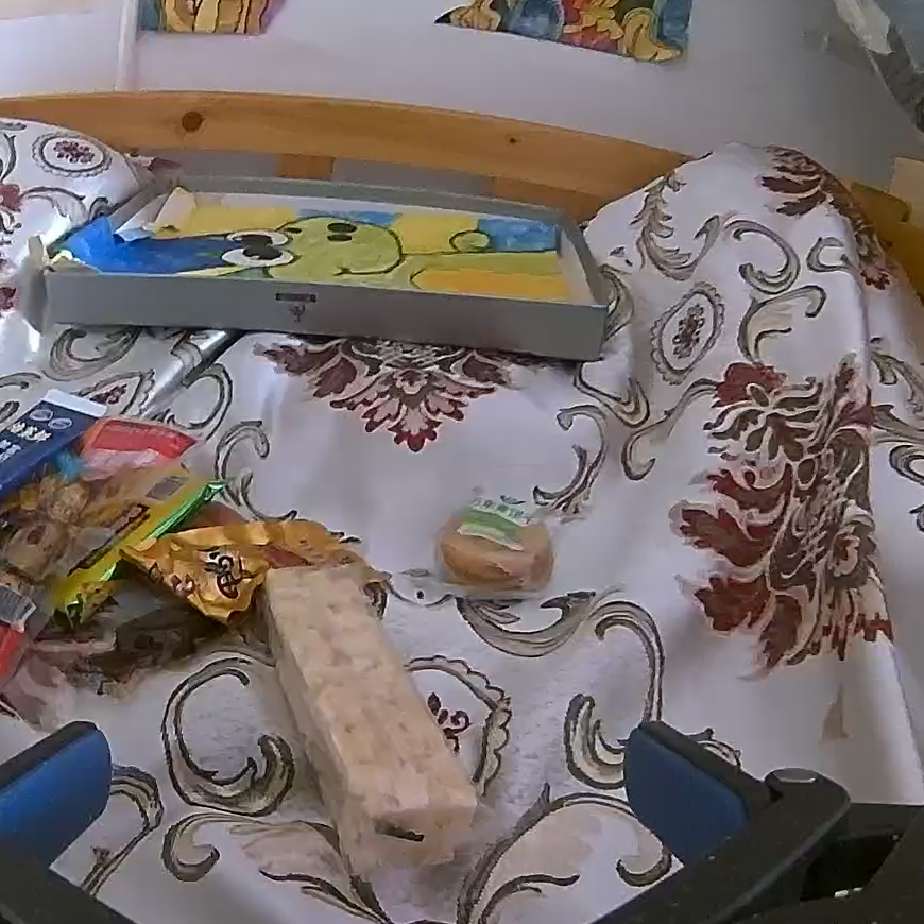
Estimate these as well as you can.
Determine whether the pale rice-crisp bar is wider than 2.4 cm. Format: JSON
=> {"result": true}
Which one is less deep in the scene, the floral cloth or the pale rice-crisp bar? Format: JSON
=> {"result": "pale rice-crisp bar"}
